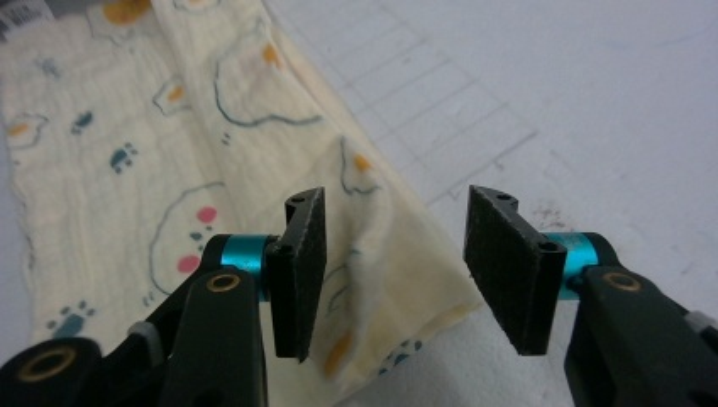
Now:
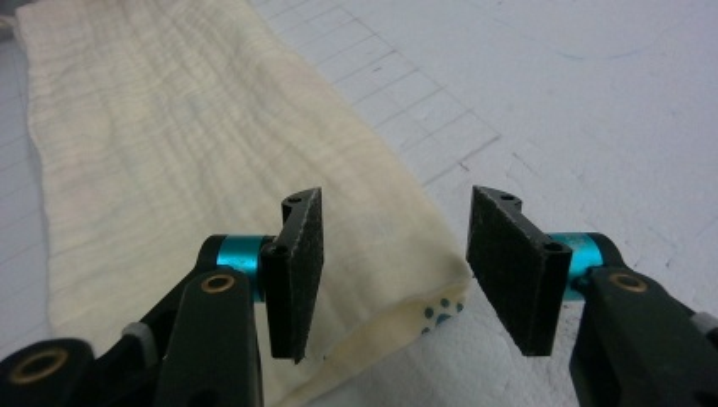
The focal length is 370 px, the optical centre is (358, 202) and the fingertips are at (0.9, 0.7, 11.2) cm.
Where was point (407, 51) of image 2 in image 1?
[437, 40]
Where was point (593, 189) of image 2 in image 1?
[638, 189]
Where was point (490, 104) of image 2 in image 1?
[526, 97]
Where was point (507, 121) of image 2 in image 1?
[544, 116]
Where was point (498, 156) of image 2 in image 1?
[535, 154]
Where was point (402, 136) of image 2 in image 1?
[434, 132]
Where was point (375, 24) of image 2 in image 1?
[403, 11]
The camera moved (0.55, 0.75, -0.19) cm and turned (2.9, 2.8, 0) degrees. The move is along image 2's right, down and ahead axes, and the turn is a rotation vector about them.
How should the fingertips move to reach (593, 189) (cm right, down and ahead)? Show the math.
Same point in image 1: (638, 189)
Lens distortion: small
Corrected for the turn = (638, 189) rotated by (-2.9, -2.8, 0) degrees = (610, 208)
Parallax in y = 208 − 189 = 19 px
Pixels from centre = 208 − 202 = 6 px
Depth = (focal length × move down − pixels from centre × move ahead) / parallax = (370 × 0.75 − 6 × (-0.19)) / 19 = (277.5 − (-1.14)) / 19 = 278.64 / 19 = 14.7 cm
Right of the camera = (x − centre x) × depth / focal length = (593 − 358) × 14.7 / 370 = 9.3 cm
Down from the camera = (y − centre y) × depth / focal length = (189 − 202) × 14.7 / 370 = -0.5 cm
Offset = (right, down, depth) − fingertips = (9.3, -0.5, 14.7) − (0.9, 0.7, 11.2) = (8.4, -1.2, 3.5) cm
Would closing now pinch that exact spot? no
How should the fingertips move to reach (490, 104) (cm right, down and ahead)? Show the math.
Same point in image 1: (526, 97)
Lens distortion: small
Corrected for the turn = (526, 97) rotated by (-2.9, -2.8, 0) degrees = (503, 119)
Parallax in y = 119 − 104 = 15 px
Pixels from centre = 119 − 202 = -83 px
Depth = (focal length × move down − pixels from centre × move ahead) / parallax = (370 × 0.75 − (-83) × (-0.19)) / 15 = (277.5 − 15.77) / 15 = 261.73 / 15 = 17.4 cm
Right of the camera = (x − centre x) × depth / focal length = (490 − 358) × 17.4 / 370 = 6.2 cm
Down from the camera = (y − centre y) × depth / focal length = (104 − 202) × 17.4 / 370 = -4.6 cm
Offset = (right, down, depth) − fingertips = (6.2, -4.6, 17.4) − (0.9, 0.7, 11.2) = (5.3, -5.3, 6.2) cm
Would closing now pinch that exact spot? no
